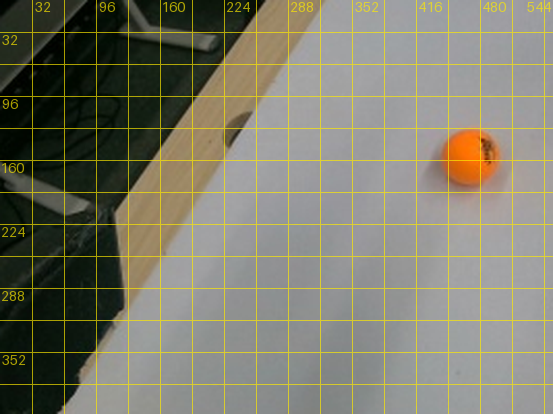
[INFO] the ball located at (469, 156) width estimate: 3.9 cm
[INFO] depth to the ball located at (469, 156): 31.2 cm
